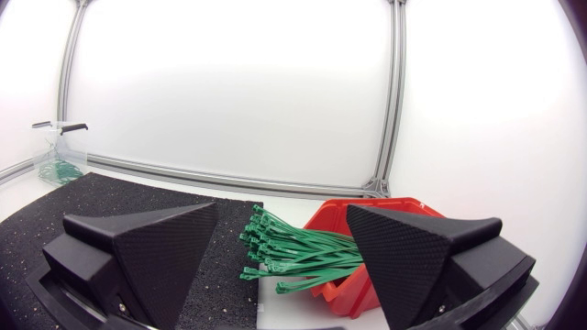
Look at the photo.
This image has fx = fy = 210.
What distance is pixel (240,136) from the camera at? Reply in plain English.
From where the picture was taken, pixel (240,136) is about 61.6 centimetres away.
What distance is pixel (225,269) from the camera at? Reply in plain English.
From where the picture was taken, pixel (225,269) is about 27.3 centimetres away.
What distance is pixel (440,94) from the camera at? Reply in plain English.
From where the picture was taken, pixel (440,94) is about 39.4 centimetres away.
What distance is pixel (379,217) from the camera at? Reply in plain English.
From where the picture was taken, pixel (379,217) is about 7.3 centimetres away.
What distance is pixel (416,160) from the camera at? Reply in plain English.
From where the picture was taken, pixel (416,160) is about 48.6 centimetres away.
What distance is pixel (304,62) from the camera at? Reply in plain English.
From where the picture was taken, pixel (304,62) is about 57.9 centimetres away.
